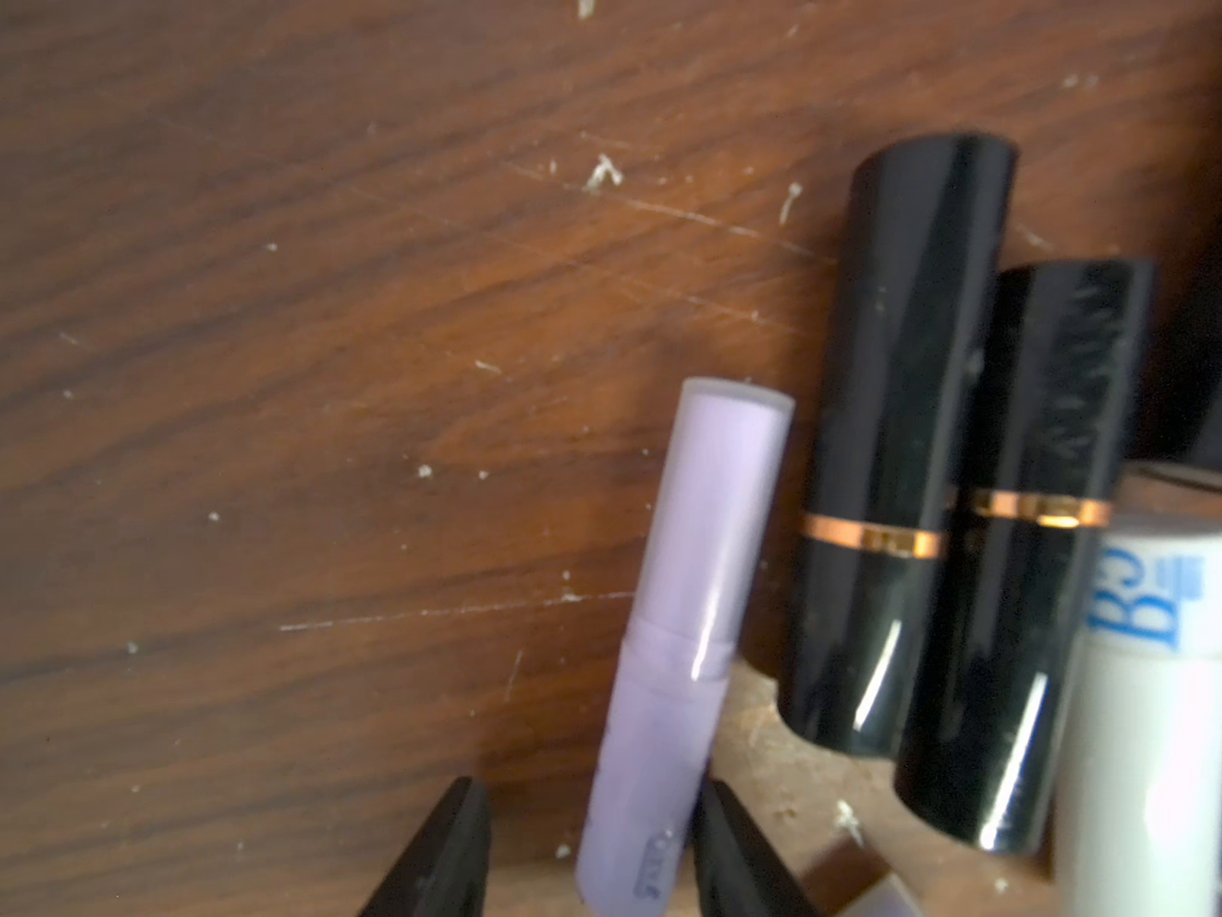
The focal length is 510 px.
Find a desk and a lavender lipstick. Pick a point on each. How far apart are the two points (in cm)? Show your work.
Desk: pixel (168, 398), depth ≈ 9.1 cm
Lavender lipstick: pixel (691, 604), depth ≈ 7.6 cm
Offset in the image plane ≈ 9.5 cm
Depth offset = 9.1 - 7.6 = 1.5 cm
Total distance = sqrt(offset in the image plane^2 + depth offset^2) = sqrt(9.5^2 + 1.5^2) = 9.6 cm
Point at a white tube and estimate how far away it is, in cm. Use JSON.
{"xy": [1151, 715], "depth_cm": 7.6}
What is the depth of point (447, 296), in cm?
8.7
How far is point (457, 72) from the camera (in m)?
0.083
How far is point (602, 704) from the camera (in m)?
0.095
